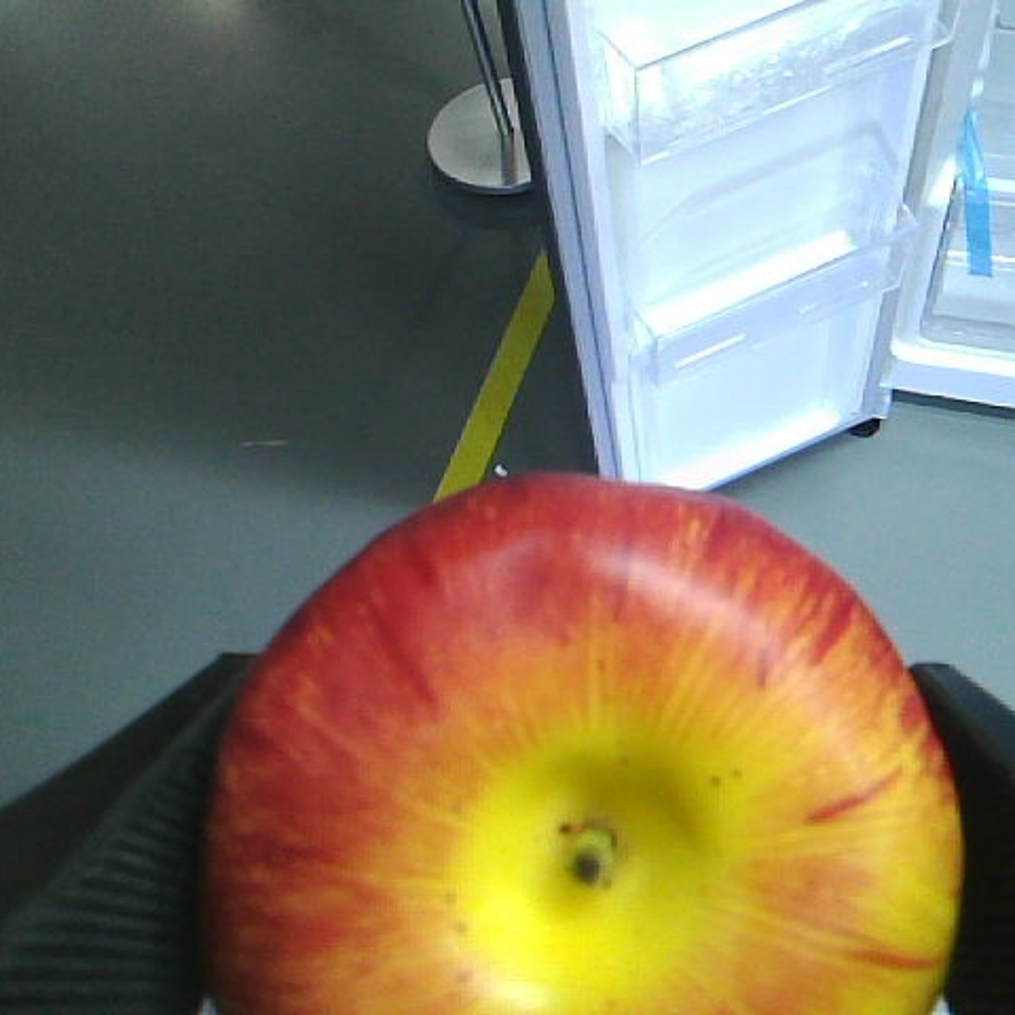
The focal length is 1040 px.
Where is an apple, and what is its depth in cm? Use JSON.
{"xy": [586, 751], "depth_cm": 9.2}
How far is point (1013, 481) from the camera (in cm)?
132.4
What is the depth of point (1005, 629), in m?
1.220
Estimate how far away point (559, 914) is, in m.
0.088
